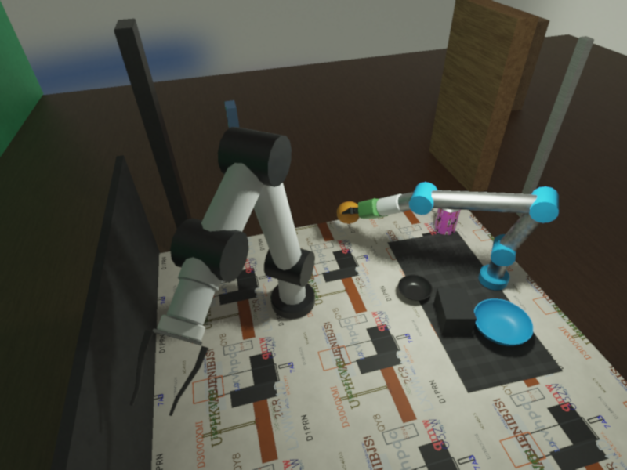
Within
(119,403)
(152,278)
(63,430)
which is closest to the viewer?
(63,430)

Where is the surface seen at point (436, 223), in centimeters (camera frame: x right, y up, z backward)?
(43.4, 4.0, -143.9)

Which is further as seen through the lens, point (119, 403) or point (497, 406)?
point (497, 406)

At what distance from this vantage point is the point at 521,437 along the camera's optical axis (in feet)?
3.012

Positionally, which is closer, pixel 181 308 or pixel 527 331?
pixel 181 308

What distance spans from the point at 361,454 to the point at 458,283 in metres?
0.608

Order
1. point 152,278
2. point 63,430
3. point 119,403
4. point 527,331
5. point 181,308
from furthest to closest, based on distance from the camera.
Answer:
point 152,278, point 527,331, point 119,403, point 181,308, point 63,430

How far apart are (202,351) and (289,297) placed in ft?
1.507

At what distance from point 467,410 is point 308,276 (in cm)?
51.0

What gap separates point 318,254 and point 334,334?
32.5 centimetres

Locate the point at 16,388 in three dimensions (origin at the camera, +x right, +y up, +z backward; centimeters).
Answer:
(-138.2, -71.4, -190.8)

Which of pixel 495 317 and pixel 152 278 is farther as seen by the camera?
pixel 152 278

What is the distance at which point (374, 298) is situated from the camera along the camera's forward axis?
48.62 inches

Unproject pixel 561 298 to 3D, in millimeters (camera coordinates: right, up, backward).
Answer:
(1346, -347, -2222)

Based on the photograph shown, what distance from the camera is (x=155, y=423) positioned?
965mm

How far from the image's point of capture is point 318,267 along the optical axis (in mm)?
1342

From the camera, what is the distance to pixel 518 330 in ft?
3.691

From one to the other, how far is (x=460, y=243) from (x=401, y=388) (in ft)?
1.978

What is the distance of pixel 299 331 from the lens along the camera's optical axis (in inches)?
45.33

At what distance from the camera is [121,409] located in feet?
2.551

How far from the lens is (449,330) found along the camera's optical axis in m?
1.122

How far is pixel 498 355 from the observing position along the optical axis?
107.7cm

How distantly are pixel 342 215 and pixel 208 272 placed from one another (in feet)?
2.186
